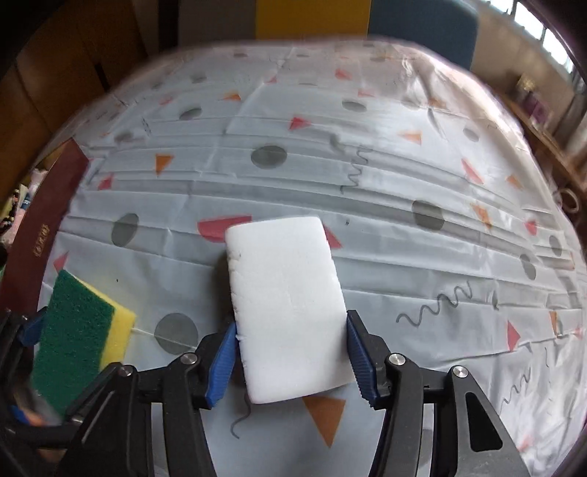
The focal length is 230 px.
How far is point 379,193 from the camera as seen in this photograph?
0.160 m

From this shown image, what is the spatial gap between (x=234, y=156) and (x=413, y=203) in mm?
155

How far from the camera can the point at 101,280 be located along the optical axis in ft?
0.416

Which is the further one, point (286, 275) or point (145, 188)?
point (145, 188)

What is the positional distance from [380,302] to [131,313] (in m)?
0.157

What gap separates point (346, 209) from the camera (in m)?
0.154

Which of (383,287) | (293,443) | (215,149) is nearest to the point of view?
(293,443)

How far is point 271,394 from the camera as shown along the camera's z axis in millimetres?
91

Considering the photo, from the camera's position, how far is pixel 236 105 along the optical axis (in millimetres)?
220

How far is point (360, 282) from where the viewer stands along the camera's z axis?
132mm

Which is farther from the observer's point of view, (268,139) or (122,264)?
(268,139)

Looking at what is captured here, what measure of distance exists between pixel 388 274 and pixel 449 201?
0.333ft

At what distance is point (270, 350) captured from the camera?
0.100 metres

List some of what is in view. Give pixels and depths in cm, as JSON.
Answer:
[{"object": "patterned tablecloth", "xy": [367, 191], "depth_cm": 16.1}, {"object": "white foam block", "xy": [288, 308], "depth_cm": 10.7}]

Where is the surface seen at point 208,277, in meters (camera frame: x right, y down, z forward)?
(-0.052, 0.013, 0.133)

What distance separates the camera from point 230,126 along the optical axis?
19.9cm

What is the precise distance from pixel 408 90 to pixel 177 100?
353 millimetres

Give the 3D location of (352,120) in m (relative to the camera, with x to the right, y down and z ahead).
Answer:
(0.065, -0.146, 0.205)
